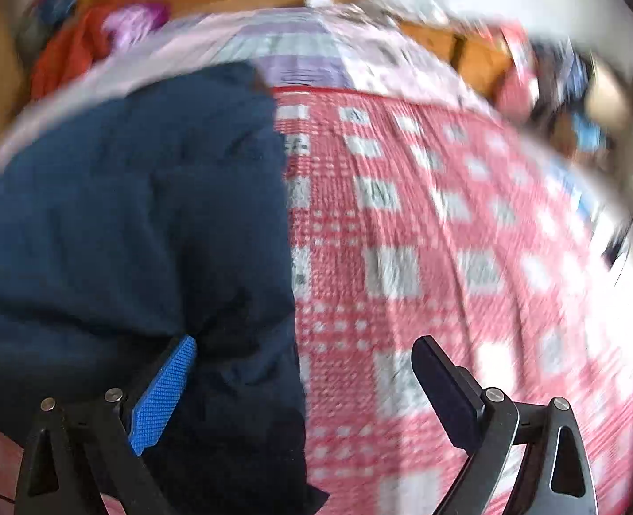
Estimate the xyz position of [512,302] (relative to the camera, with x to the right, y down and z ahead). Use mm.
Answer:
(148, 34, 164)

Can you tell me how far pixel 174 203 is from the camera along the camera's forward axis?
134 mm

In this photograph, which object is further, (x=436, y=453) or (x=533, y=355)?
(x=533, y=355)

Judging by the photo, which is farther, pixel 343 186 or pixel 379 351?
pixel 343 186

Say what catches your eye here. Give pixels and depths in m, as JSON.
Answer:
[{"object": "bed", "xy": [297, 44], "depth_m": 0.530}]

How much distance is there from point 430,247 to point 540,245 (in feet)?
0.467

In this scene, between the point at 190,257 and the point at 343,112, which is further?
the point at 343,112

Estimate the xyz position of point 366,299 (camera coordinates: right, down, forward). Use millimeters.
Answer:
(29, 25, 158)

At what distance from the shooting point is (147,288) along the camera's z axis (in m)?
0.114

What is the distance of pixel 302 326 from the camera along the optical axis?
0.481 ft

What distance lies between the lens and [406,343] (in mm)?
144

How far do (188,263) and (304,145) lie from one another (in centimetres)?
17.2

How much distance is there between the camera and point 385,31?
758mm

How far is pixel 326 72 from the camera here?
1.318 feet

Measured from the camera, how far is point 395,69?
1.509 feet

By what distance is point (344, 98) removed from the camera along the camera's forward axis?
12.80 inches

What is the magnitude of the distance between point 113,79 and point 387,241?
0.881 metres

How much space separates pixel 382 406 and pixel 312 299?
0.073 m
